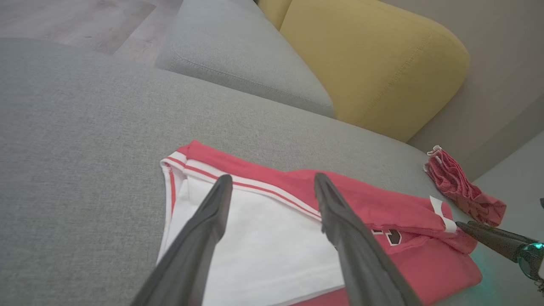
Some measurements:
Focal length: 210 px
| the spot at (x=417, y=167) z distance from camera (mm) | 482 |
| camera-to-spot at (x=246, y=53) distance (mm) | 613 |
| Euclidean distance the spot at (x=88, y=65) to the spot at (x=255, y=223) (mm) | 319 |
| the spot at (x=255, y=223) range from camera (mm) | 190 |
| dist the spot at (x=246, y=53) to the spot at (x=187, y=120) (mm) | 443 |
